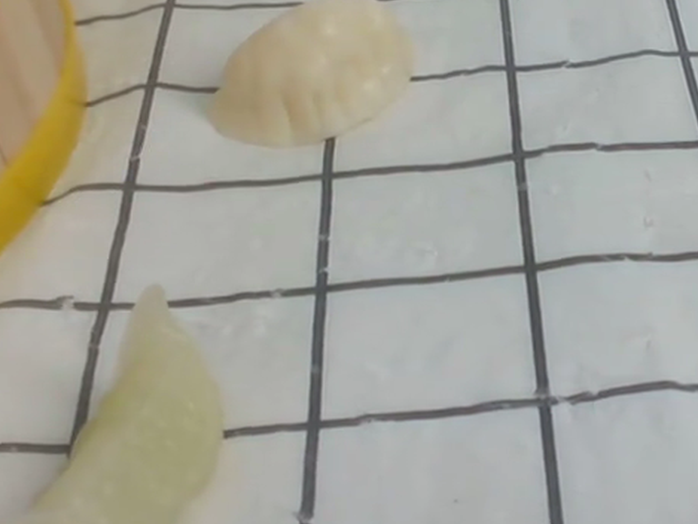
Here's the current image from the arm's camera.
From this vantage point, how far off is the spot at (538, 66)?
Answer:
roughly 0.362 m
What distance separates the spot at (604, 238) from the camera?
Answer:
roughly 0.308 m
How far is the spot at (30, 21) from where the picture was taken?
Answer:
roughly 0.345 m
How far into the scene is the spot at (535, 49), counting from the camera?
Answer:
roughly 0.367 m
Compare the spot at (680, 384) with the spot at (91, 307): which one is closer to the camera?
Answer:
the spot at (680, 384)
Let me know the depth of the spot at (380, 335).
Answer:
roughly 0.298 m
How much distance lies between the spot at (538, 66) and the spot at (380, 335), point to point?
Answer:
roughly 0.105 m
